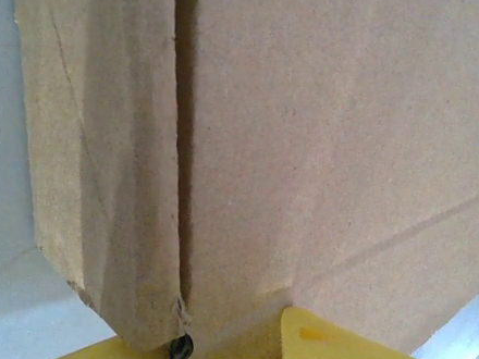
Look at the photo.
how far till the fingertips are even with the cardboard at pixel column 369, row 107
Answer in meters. 0.021
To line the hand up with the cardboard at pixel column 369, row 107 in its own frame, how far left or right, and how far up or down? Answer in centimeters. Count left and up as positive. [-3.1, 4.6]
